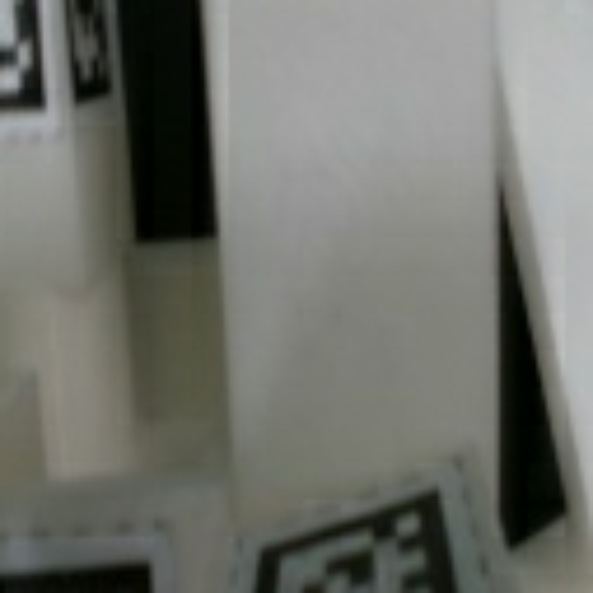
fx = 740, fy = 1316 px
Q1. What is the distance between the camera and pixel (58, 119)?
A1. 15.2 cm

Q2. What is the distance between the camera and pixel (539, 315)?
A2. 15.8 cm

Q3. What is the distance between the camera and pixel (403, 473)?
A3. 8.2 cm

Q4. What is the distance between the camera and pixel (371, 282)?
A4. 8.1 cm

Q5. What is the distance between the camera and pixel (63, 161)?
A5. 15.3 cm

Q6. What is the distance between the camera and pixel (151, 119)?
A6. 17.9 cm

